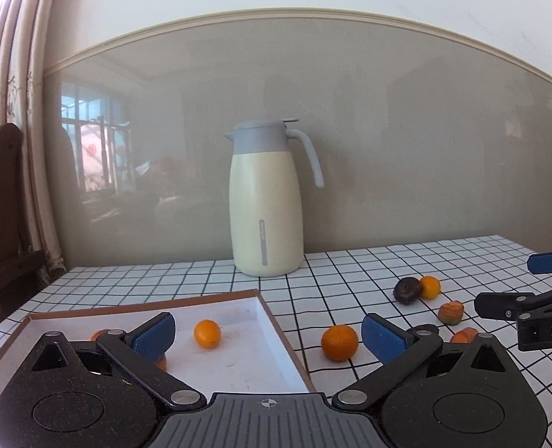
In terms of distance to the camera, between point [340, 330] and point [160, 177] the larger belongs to point [160, 177].
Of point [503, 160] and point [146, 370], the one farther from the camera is point [503, 160].
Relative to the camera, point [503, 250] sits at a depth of 52.0 cm.
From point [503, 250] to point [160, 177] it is 82.1 cm.
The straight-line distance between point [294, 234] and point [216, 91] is 35.3 cm.
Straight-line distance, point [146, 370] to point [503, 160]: 92.2 cm.
